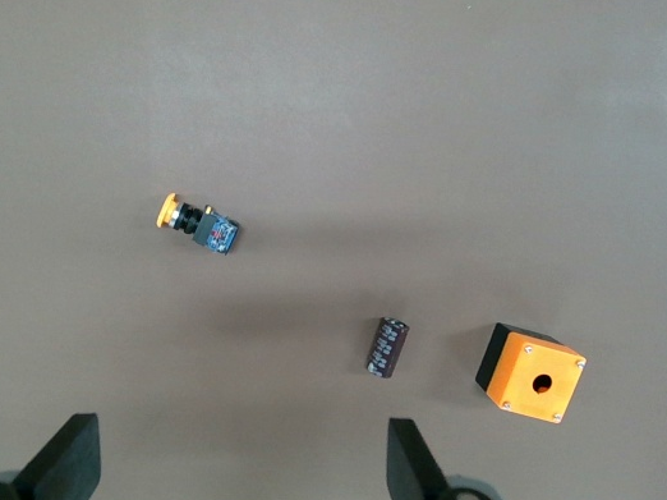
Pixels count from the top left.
(1) Suppose the picture is rotated 270 degrees counterclockwise. Is the orange-capped button at column 196, row 226 then in the top or bottom half?
Solution: top
(2) Which side edge, right or left, would the orange box at column 530, row 372 leave the frame through if it took the shortest horizontal path out?
Solution: right
